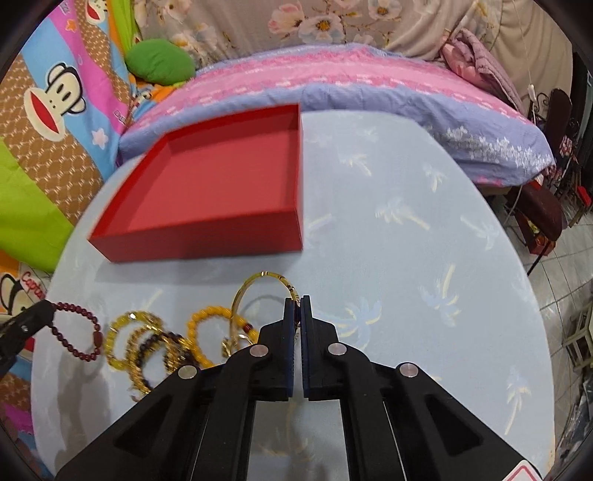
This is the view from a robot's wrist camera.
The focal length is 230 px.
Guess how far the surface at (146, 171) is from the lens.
That's 28.3 cm.
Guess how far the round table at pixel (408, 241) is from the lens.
That's 18.8 cm.
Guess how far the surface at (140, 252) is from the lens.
That's 19.6 cm.
